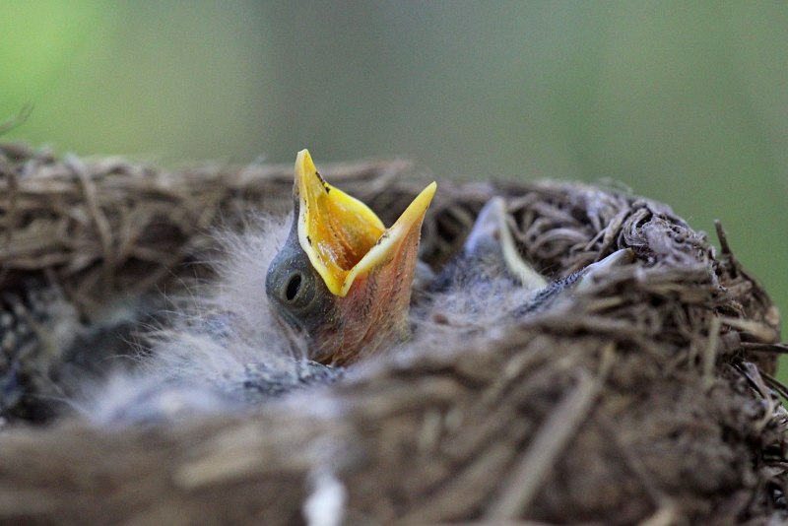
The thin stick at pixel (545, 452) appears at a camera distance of 0.22 m.
